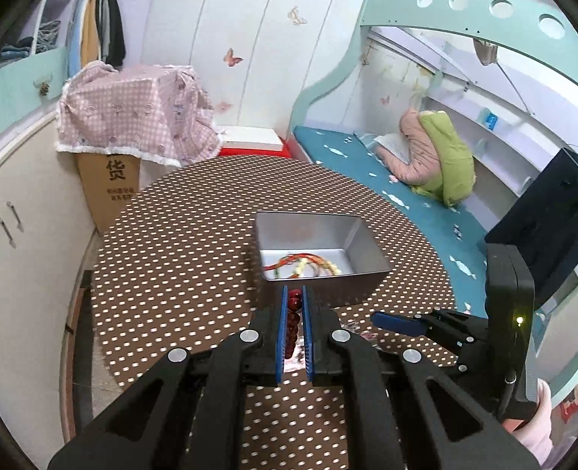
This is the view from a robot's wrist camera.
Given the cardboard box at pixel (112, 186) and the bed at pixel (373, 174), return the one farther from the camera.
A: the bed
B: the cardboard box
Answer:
A
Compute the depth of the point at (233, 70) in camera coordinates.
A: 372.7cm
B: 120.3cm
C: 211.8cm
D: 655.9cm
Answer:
B
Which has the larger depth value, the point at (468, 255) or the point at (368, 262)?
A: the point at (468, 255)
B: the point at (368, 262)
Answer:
A
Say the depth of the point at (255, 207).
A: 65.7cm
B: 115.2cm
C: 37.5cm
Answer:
C
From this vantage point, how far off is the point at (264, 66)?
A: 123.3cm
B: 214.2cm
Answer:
A
